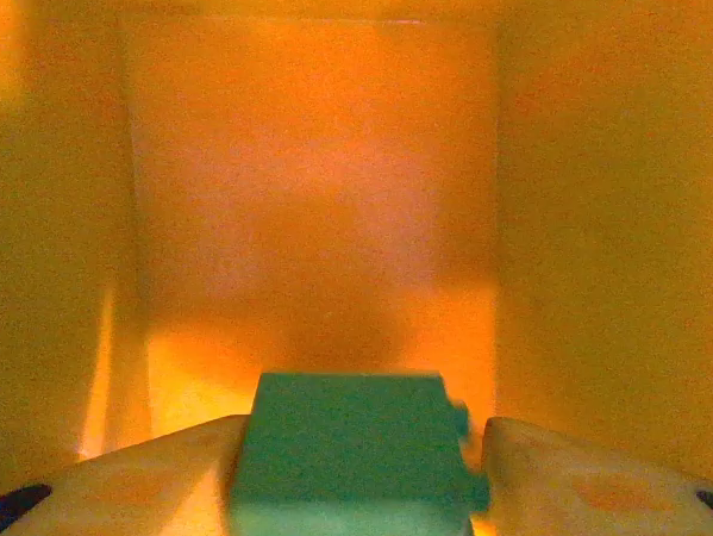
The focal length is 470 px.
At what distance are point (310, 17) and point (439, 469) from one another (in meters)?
0.111

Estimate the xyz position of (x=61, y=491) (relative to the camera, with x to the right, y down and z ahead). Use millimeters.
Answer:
(-40, 30, 62)

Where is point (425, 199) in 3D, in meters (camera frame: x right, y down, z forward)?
(0.019, -0.019, 0.128)

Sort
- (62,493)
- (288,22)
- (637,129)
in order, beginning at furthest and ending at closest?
(288,22) → (637,129) → (62,493)

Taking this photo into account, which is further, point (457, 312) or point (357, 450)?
point (457, 312)

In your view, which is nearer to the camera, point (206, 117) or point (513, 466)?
point (513, 466)

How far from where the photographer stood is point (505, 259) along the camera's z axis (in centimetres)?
12.9

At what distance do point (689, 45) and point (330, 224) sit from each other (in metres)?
0.084

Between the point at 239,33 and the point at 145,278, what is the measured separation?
0.222 ft

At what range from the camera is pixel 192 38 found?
11.8cm

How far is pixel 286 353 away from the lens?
12.8 centimetres

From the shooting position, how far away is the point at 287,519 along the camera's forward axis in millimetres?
69

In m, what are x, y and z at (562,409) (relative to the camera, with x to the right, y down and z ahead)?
(0.048, 0.033, 0.106)

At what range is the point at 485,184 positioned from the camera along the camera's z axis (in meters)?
0.130

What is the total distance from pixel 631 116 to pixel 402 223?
2.36 inches

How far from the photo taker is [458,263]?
0.131 metres

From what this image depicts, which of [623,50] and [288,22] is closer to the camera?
[623,50]

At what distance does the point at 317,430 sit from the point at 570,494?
0.041 m

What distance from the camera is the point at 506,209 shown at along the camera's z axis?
127 mm

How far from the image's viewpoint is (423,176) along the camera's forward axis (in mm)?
127

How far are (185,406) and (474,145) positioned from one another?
0.107 metres

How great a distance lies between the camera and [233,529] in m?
0.069

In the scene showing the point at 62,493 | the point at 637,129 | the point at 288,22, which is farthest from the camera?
the point at 288,22
